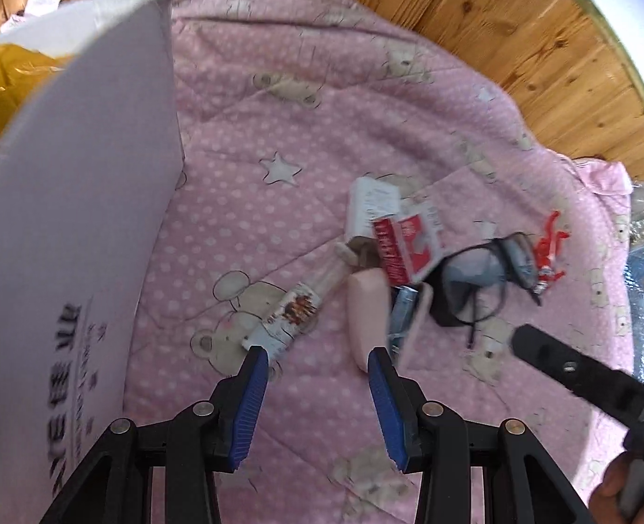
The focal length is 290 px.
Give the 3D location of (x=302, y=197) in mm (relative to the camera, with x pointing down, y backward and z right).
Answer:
(-41, -179, -12)

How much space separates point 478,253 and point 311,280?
12.3 centimetres

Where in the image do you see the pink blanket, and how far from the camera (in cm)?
[233,187], 16.9 cm

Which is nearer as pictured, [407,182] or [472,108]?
[407,182]

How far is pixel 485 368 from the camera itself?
7.30 inches

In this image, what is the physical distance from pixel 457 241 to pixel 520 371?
132 mm

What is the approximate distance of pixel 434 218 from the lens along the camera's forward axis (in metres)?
0.178

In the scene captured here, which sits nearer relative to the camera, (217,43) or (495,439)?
(495,439)

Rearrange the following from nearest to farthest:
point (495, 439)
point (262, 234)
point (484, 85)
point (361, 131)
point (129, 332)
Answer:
point (495, 439), point (129, 332), point (262, 234), point (361, 131), point (484, 85)

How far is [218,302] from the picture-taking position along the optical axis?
14.8cm

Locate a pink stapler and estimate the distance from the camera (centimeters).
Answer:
(366,311), 15.1 centimeters

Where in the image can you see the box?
[60, 225]

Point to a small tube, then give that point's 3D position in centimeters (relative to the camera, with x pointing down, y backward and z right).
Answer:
[292,313], at (2.7, -14.9, -1.6)

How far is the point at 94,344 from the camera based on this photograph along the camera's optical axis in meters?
0.083

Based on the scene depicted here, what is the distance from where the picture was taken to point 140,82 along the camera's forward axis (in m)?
0.069

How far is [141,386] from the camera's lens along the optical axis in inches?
4.85

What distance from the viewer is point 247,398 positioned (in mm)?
84

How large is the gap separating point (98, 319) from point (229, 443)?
0.239 feet

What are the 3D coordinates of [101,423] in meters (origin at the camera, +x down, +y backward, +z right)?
(0.072, -0.087, -0.102)

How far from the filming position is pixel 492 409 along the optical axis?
17.7 centimetres

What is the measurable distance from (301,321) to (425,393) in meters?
0.098
